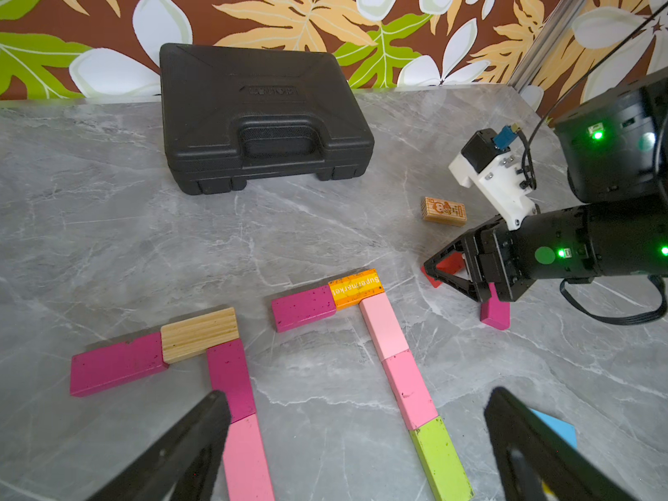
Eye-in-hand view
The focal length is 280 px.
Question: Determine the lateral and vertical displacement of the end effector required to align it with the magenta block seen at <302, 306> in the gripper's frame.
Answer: Shift 5.3 cm to the left and 8.7 cm down.

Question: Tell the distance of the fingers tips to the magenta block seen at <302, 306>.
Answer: That's about 19.2 cm.

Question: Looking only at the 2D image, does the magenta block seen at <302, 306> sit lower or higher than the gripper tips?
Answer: The magenta block seen at <302, 306> is higher in the 2D image.

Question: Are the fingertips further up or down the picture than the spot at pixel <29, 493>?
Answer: The fingertips are further up in the picture.

